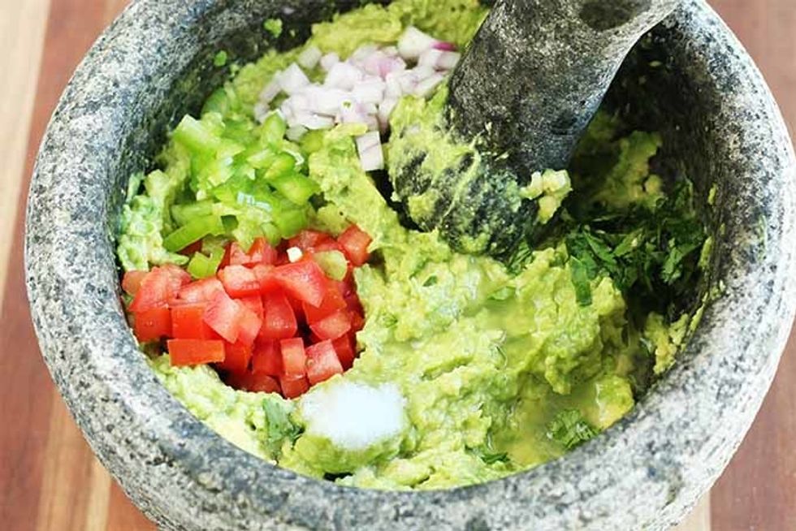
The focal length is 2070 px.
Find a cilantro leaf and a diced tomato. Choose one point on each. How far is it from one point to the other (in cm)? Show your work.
Cilantro leaf: pixel (279, 424), depth ≈ 49.3 cm
Diced tomato: pixel (195, 351), depth ≈ 50.0 cm
Offset across the image ≈ 2.7 cm
Depth offset = 50.0 − 49.3 = 0.7 cm
Total distance = √(offset across the image² + depth offset²) = √(2.7² + 0.7²) = 2.8 cm
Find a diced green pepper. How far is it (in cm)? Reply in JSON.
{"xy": [193, 232], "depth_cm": 51.9}
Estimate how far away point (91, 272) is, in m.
0.479
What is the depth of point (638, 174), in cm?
53.4
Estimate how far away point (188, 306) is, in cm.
50.3
